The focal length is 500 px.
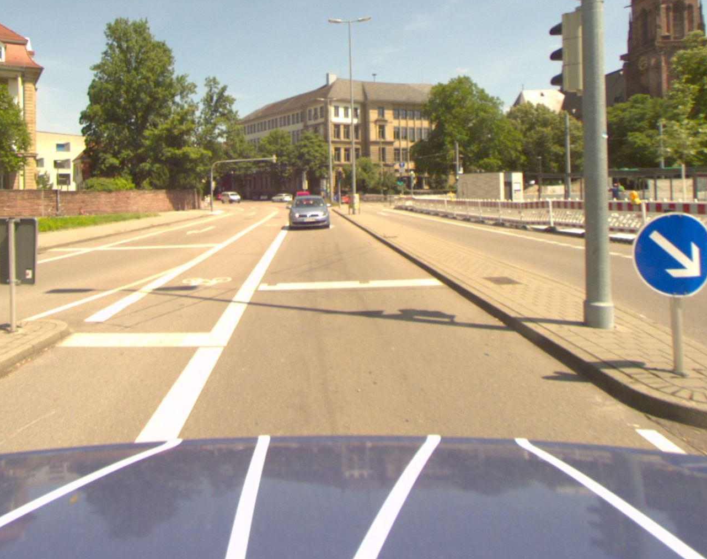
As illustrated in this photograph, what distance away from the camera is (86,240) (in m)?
18.6

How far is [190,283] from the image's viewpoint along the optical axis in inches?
376

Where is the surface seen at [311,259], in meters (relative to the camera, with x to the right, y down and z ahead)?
(-1.08, -0.49, 12.21)

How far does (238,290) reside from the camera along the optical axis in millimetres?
8732

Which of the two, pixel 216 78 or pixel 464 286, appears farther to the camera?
pixel 216 78

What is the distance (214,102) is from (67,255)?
4547 cm

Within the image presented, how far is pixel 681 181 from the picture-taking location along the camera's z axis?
115 ft

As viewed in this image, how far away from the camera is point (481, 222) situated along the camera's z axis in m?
25.2

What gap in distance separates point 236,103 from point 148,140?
459 inches

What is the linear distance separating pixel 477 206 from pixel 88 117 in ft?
215

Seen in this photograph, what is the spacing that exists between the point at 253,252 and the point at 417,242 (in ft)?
15.1

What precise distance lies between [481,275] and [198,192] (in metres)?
53.6

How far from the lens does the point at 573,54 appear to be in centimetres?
516

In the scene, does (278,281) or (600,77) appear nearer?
(600,77)

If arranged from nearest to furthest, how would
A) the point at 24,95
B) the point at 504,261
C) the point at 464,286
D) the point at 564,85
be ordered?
1. the point at 564,85
2. the point at 464,286
3. the point at 504,261
4. the point at 24,95

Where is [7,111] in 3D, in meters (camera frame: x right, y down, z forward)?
(-28.45, -13.39, 35.54)

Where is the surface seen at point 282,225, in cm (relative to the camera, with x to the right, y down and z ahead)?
(-363, -262, 2479)

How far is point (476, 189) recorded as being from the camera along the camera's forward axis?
40162mm

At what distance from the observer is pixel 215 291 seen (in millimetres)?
8771

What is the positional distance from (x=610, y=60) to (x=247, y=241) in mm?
14535

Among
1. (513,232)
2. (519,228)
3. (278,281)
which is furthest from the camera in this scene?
(519,228)

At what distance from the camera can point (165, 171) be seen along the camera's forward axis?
48670 mm

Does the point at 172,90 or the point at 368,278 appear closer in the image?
the point at 368,278
